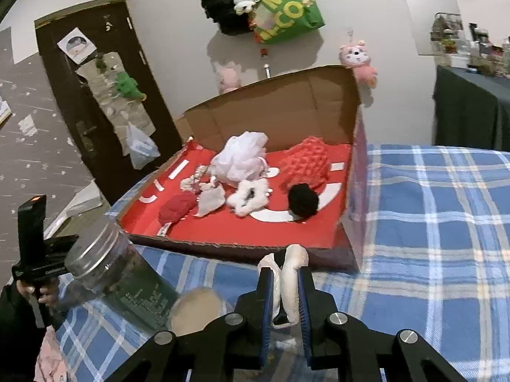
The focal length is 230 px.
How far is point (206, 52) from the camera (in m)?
1.135
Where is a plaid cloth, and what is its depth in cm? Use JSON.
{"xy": [472, 262], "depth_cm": 14.9}
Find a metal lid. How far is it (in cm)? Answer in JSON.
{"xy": [96, 240], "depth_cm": 11.9}
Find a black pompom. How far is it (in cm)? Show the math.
Position in the image: (302, 200)
Edges: (303, 183), (303, 218)
Apparent span = 218 - 183 = 35 px
Physical span ~ 3.9 cm
Depth = focal length * physical span / apparent span = 230 * 3.9 / 35 = 25.6 cm
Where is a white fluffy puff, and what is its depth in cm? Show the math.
Position in the image: (240, 200)
Edges: (229, 205), (268, 186)
Apparent span = sqrt((268 - 229)**2 + (205 - 186)**2) = 43 px
Physical span ~ 6.0 cm
Depth = focal length * physical span / apparent span = 230 * 6.0 / 43 = 32.1 cm
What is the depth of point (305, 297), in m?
0.094
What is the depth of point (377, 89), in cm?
101.4
